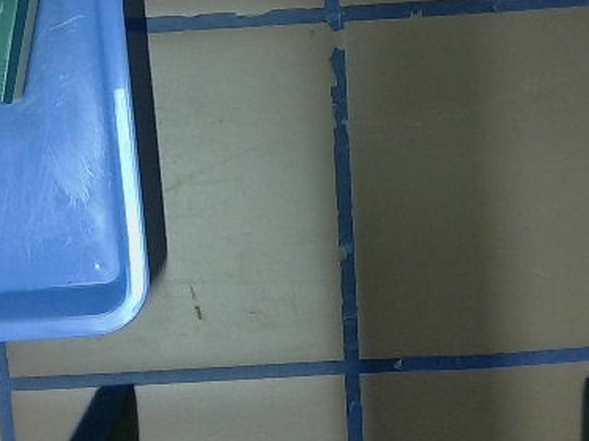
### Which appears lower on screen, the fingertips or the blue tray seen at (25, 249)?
the fingertips

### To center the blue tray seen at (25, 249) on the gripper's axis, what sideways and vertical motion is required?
19.6 centimetres left, 5.6 centimetres down

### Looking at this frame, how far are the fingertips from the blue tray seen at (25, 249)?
38.0 centimetres

